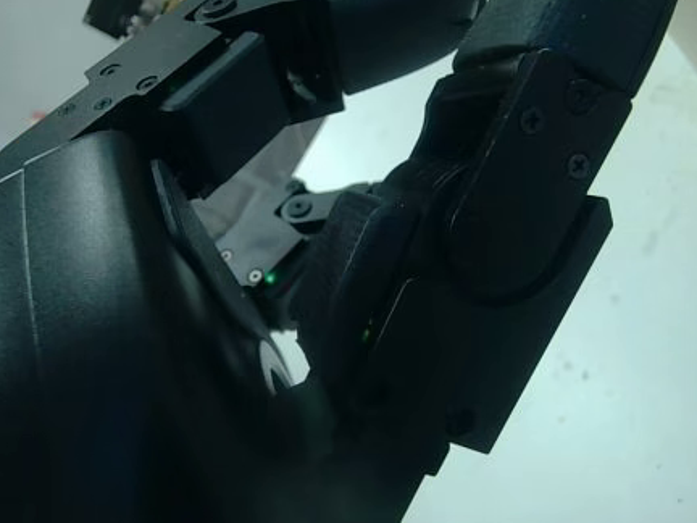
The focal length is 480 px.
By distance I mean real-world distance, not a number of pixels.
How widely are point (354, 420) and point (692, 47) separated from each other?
0.152m

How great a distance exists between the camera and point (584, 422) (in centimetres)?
23.1

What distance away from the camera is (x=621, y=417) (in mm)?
221

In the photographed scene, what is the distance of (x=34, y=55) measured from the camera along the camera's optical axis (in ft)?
9.788

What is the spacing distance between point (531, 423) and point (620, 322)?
65 mm

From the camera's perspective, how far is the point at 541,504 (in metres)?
0.231

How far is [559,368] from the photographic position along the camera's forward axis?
9.85 inches

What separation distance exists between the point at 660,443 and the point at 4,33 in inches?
155.32

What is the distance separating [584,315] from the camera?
25.1 cm

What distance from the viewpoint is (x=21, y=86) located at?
10.133ft

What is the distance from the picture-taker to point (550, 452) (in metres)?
0.238

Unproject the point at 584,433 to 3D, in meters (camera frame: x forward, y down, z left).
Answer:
(0.230, 0.079, -0.107)

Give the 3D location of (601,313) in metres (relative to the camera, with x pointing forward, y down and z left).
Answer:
(0.245, 0.025, -0.122)

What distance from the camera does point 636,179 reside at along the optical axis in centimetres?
25.8

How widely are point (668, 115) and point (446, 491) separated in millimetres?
229

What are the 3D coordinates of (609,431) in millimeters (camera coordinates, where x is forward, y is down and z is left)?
(222, 75, -114)
